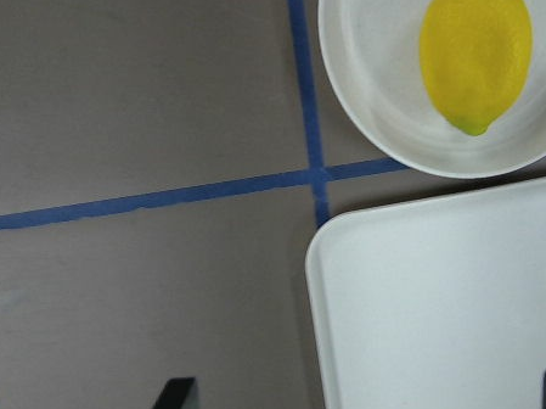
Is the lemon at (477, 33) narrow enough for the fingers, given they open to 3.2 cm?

nope

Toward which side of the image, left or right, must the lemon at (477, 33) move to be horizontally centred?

left

